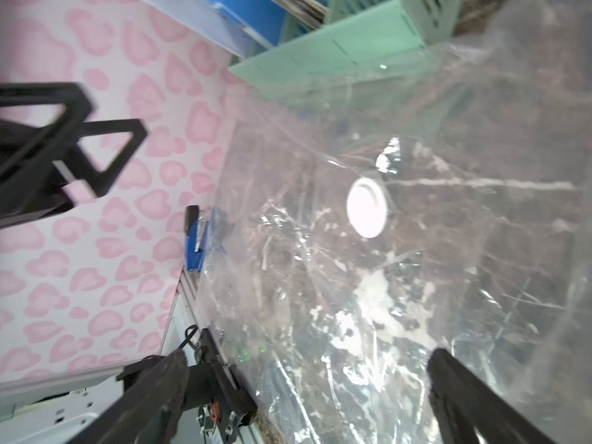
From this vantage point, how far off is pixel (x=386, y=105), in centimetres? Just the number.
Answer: 28.6
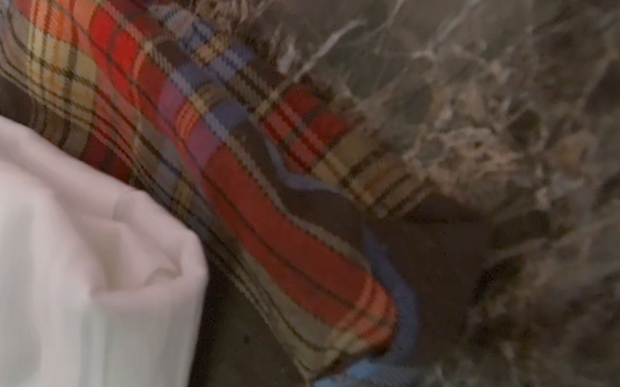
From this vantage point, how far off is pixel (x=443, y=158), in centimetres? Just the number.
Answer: 11.5
